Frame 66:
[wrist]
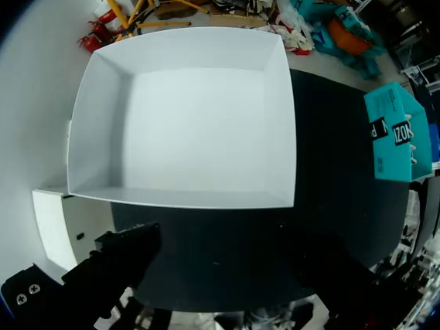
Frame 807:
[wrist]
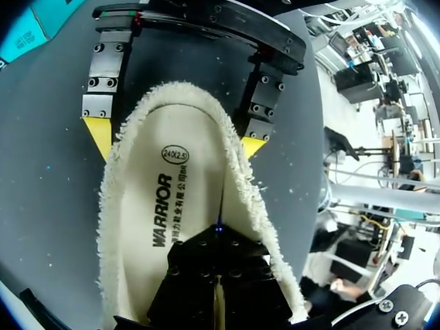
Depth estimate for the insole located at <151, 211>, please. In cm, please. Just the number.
9
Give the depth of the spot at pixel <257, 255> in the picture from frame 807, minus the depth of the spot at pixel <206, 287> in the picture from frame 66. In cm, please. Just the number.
-27
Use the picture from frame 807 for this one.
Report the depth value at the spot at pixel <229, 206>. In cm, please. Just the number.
10
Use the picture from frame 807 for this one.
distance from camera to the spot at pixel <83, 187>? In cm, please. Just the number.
10
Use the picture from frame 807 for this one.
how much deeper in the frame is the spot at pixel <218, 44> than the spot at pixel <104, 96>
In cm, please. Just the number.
8
